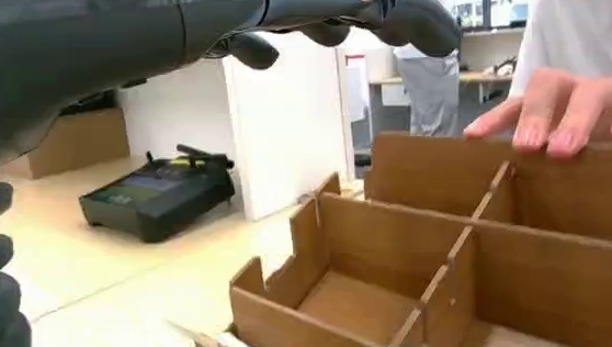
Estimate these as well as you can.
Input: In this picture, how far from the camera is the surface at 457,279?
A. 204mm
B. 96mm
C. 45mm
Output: A.
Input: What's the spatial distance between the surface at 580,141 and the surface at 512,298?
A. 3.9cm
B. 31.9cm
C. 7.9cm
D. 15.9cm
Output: C.
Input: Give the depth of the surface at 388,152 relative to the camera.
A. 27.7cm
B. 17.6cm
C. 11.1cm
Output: A.
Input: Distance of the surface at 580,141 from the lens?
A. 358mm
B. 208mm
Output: B.
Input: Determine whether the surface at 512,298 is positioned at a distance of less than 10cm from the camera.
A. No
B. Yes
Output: A.
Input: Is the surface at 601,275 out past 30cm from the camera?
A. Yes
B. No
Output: B.
